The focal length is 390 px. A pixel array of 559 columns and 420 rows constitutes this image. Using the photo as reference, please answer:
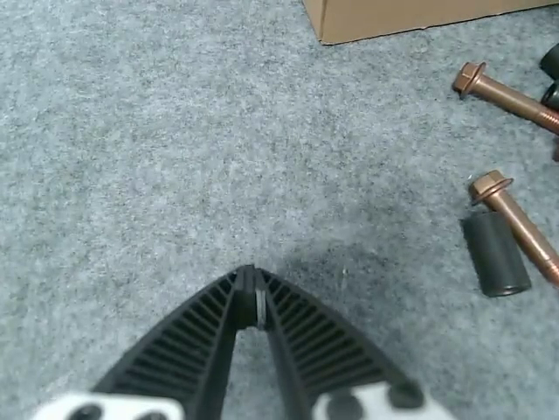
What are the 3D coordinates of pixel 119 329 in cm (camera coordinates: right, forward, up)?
(-6.7, 16.7, -5.1)

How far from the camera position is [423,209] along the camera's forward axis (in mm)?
193

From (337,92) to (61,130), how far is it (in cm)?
15.2

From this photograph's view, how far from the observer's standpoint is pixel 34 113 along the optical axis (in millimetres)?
216

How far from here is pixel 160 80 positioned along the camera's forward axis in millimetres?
228

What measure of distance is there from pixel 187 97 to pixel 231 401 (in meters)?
0.157

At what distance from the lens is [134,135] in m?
0.211

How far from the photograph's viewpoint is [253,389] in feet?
0.516

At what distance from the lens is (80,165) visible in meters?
0.202

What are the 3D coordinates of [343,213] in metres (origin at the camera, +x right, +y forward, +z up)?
(0.032, 0.191, -0.002)

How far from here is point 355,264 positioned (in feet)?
0.592

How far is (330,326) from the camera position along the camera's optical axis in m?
0.101

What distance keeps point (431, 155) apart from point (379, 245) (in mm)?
60

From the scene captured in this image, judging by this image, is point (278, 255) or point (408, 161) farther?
point (408, 161)

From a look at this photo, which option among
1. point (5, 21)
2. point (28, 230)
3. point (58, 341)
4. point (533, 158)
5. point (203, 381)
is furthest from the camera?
point (5, 21)

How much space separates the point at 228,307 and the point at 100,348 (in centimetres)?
8.7

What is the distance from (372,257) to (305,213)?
0.124ft

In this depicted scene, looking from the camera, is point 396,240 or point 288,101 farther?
point 288,101

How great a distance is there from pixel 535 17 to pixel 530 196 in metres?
0.137

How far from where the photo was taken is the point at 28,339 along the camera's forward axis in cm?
16.5

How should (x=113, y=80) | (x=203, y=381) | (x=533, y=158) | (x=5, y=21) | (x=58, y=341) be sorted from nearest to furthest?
(x=203, y=381) < (x=58, y=341) < (x=533, y=158) < (x=113, y=80) < (x=5, y=21)

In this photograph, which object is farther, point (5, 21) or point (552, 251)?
point (5, 21)

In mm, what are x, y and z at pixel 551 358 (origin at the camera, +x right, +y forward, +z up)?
(114, 163, -62)
